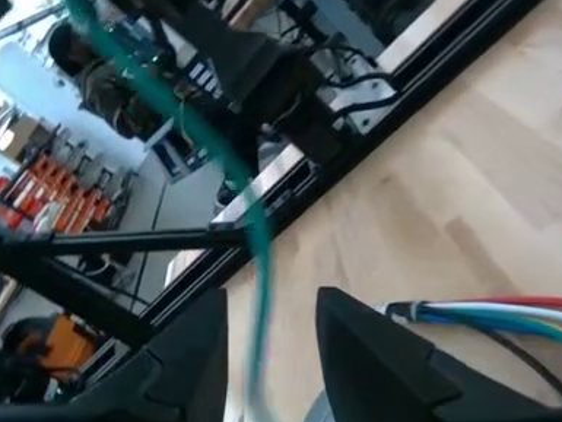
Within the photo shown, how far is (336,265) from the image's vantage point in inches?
16.96

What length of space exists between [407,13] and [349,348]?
8.467 feet

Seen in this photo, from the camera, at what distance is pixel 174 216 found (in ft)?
11.97

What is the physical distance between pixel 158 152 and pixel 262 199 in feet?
6.23

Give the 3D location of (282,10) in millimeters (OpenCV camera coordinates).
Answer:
(1, -811, 1933)

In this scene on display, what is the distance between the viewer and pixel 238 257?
565 mm

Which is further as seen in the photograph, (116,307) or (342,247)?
(116,307)

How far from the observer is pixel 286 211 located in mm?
536

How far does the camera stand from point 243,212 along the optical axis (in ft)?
2.13

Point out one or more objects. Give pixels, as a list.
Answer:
- green cord (263, 272)

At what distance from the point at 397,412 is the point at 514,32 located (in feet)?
1.52

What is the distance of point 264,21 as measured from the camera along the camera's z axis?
75.27 inches

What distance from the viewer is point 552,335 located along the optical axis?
0.809 feet

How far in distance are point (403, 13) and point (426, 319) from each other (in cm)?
237.2

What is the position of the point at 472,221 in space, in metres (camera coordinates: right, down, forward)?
(0.132, 0.007, 0.343)

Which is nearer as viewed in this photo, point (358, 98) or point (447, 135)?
point (447, 135)

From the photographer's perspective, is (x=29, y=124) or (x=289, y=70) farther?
(x=29, y=124)

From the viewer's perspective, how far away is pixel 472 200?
35.5 centimetres
